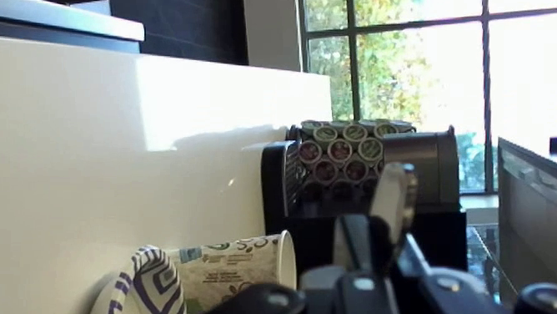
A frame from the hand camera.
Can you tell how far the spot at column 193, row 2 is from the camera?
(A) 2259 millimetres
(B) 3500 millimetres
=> (B)
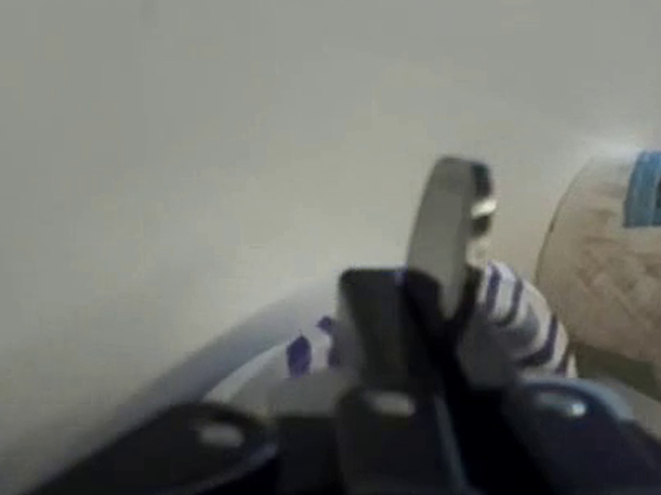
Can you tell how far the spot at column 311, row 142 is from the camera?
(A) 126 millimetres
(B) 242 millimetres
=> (B)
